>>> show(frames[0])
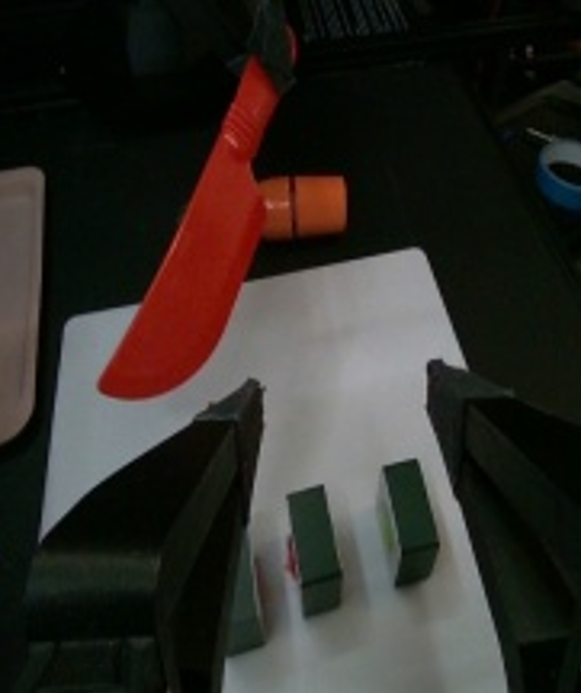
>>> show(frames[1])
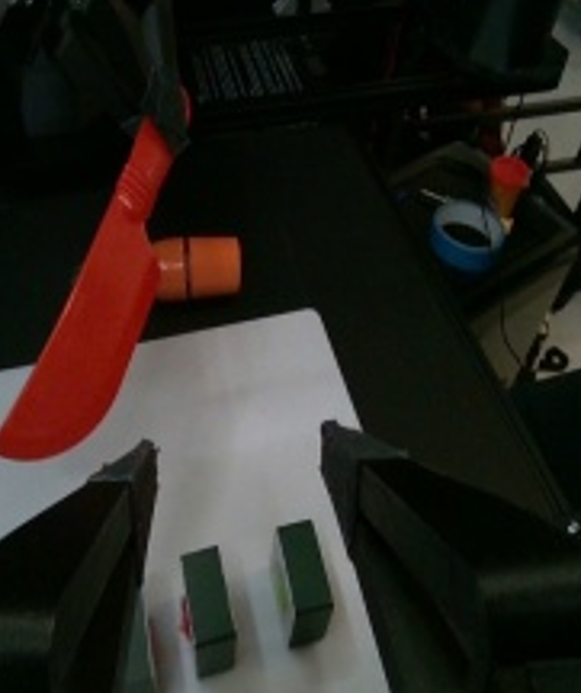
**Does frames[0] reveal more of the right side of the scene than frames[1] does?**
no

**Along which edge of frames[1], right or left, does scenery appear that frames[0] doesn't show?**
right

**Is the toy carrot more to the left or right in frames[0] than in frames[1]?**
right

